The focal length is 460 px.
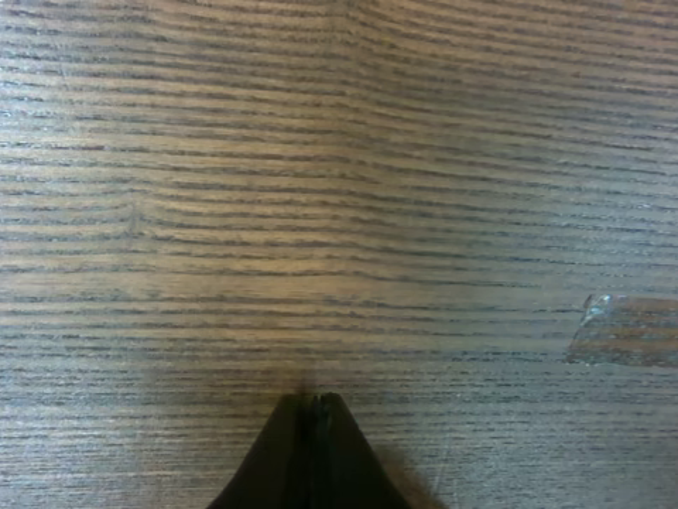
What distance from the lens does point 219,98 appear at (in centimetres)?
8.6

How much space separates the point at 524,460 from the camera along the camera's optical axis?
0.12 metres

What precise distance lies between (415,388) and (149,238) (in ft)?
0.22

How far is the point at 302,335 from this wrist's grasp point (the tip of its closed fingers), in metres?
0.02

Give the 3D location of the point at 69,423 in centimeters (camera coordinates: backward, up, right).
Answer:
(-9.3, -3.6, -5.7)

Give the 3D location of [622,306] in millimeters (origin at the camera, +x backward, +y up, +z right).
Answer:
(-112, -12, 67)

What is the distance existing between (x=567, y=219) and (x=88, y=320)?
0.343 ft

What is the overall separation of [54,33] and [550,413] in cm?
13.4

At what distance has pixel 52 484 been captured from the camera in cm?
9.5

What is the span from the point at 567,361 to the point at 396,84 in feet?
0.25

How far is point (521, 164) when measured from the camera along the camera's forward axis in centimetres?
10.0

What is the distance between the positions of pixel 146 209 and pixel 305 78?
1.58 inches

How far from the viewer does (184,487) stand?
3.97 inches

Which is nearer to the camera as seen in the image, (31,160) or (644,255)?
(31,160)

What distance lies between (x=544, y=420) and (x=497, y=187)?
0.06m

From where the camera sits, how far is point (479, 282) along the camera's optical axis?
104 mm

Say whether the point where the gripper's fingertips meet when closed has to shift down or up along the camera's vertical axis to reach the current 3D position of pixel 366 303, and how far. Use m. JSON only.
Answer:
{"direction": "up", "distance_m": 0.023}

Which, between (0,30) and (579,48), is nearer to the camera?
(0,30)

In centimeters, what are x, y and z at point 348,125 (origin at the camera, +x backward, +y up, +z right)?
(-9.1, 2.6, 0.2)

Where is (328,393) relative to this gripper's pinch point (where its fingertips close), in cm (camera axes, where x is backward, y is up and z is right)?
(-0.3, 0.4, 0.4)

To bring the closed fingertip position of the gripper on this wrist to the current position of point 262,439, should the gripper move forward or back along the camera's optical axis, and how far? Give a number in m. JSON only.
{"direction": "back", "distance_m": 0.023}

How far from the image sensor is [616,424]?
0.392 feet

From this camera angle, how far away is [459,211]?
0.326 ft

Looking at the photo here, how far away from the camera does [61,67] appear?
80 mm
